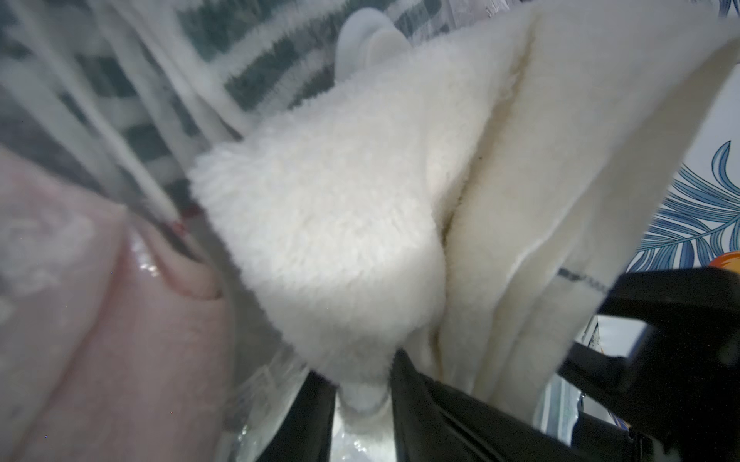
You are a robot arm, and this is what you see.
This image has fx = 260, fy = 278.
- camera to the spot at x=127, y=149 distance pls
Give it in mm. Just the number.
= 78
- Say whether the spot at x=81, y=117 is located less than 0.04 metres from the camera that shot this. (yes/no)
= no
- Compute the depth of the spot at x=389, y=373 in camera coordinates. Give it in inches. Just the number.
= 3.5
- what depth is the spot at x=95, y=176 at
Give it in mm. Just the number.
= 72
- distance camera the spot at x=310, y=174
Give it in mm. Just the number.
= 62
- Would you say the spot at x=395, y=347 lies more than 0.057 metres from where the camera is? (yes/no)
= yes
